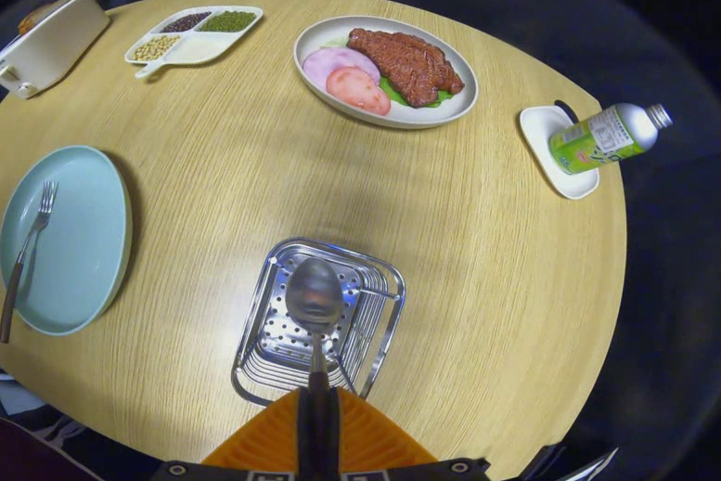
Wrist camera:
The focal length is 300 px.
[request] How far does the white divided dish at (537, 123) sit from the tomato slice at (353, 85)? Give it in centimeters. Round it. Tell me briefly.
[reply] Around 24 cm.
